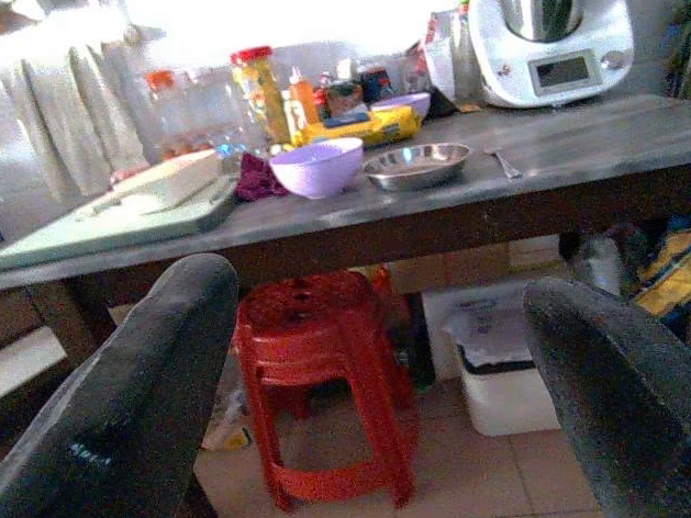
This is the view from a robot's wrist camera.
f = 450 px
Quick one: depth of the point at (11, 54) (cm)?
Approximately 107.1 centimeters

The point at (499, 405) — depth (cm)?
Approximately 96.9 centimeters

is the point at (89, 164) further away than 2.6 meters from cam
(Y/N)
N

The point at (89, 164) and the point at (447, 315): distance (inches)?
Approximately 39.2 inches

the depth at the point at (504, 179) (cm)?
Approximately 53.6 centimeters

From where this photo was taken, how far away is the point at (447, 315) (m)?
Approximately 1.087 meters

